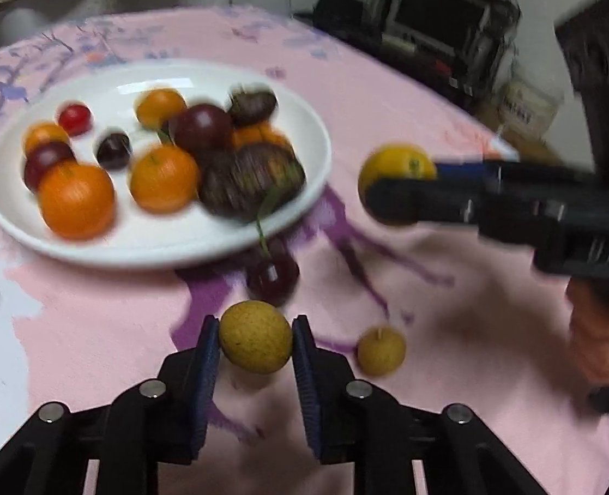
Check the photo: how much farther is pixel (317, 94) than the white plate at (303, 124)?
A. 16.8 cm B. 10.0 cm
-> B
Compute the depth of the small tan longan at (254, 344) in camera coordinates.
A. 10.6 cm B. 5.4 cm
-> A
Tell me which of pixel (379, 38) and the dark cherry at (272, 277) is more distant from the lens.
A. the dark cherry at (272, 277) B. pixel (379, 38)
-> B
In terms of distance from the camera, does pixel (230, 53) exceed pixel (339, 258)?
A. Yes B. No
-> A
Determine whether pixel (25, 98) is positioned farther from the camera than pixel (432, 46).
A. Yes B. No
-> B
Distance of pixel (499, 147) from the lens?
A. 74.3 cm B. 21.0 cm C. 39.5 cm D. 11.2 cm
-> C
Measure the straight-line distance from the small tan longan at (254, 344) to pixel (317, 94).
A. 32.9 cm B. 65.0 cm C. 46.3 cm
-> A
